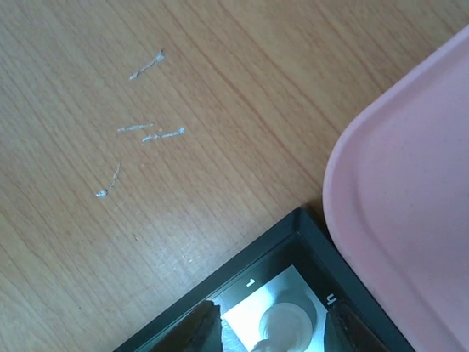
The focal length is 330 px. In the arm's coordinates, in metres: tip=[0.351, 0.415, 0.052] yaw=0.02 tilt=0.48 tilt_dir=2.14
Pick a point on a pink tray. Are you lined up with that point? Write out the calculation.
Pink tray: at (433, 195)
Spot straight below the gripper: (276, 321)
Gap right in the image ≈ 0.046 m
Gap up in the image ≈ 0.037 m
Image right, in the arm's axes = (cos(yaw), sin(yaw)) = (cos(0.02), sin(0.02)) = (1.000, 0.020)
Image up, in the arm's axes = (-sin(yaw), cos(yaw)) = (-0.020, 1.000)
Move = gap right * image right + gap up * image up = 0.046 * (1.000, 0.020) + 0.037 * (-0.020, 1.000) = (0.045, 0.038) m
New position = tip + move = (0.351, 0.415) + (0.045, 0.038) = (0.396, 0.453) m
Length of the move = sqrt(0.045^2 + 0.038^2) = 0.059 m
Lined up (within 0.02 m)? 0.059 >= 0.02, so no
